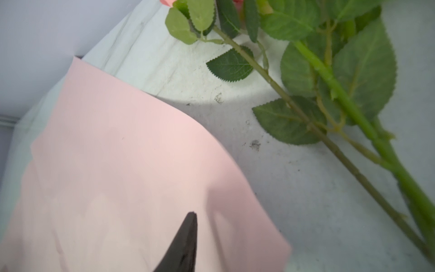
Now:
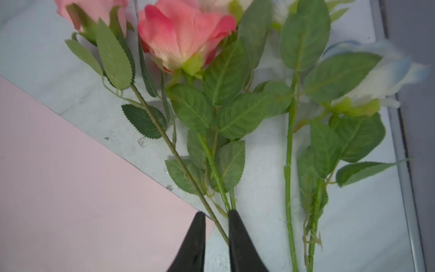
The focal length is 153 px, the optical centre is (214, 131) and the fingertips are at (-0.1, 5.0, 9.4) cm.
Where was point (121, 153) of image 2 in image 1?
[200, 115]
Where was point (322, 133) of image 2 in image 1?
out of view
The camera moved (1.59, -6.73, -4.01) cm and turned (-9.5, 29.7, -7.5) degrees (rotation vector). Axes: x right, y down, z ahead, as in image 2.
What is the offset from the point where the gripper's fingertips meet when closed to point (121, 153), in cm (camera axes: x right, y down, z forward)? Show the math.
Match in image 1: (200, 115)
Lens distortion: small
With the camera's turn undone = (200, 115) rotated by (9.5, -29.7, 7.5) degrees = (110, 73)
Parallax in y = 73 - 153 = -80 px
Pixels from centre = 73 - 131 = -58 px
Depth = (focal length · move down - pixels from centre · move ahead) / parallax = (153 · (-6.73) - (-58) · (-4.01)) / (-80) = (-1029.69 - 232.58) / (-80) = -1262.27 / (-80) = 15.8 cm
Right of the camera ≈ -9.7 cm
Down from the camera ≈ 2.1 cm
From the fingertips = (right, down, depth) - fingertips = (-9.7, 2.1, 15.8) - (-0.1, 5.0, 9.4) = (-9.6, -2.9, 6.4) cm
Is that point where the fingertips would close? no
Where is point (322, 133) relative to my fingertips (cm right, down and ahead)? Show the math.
Match in image 1: out of view, so can't triangulate
Depth by eye ≈ 14.2 cm
Right of the camera = (x - centre x) · depth / focal length = (322 - 214) · 14.2 / 153 = 10.0 cm
Down from the camera = (y - centre y) · depth / focal length = (133 - 131) · 14.2 / 153 = 0.2 cm
From the fingertips = (right, down, depth) - fingertips = (10.0, 0.2, 14.2) - (-0.1, 5.0, 9.4) = (10.1, -4.8, 4.8) cm
Is that point where the fingertips would close? no
